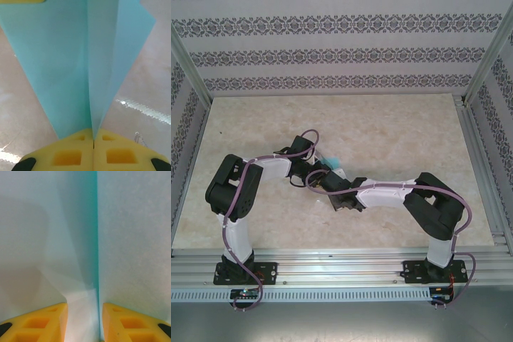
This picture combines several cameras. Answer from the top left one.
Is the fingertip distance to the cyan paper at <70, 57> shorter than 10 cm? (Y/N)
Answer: Y
